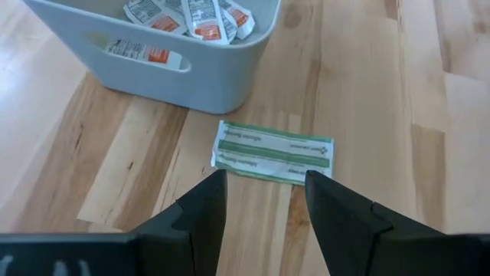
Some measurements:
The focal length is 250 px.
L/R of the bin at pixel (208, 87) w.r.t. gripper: left
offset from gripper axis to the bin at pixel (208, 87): 0.03 metres to the left / 0.03 metres up
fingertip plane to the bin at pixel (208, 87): 0.06 metres
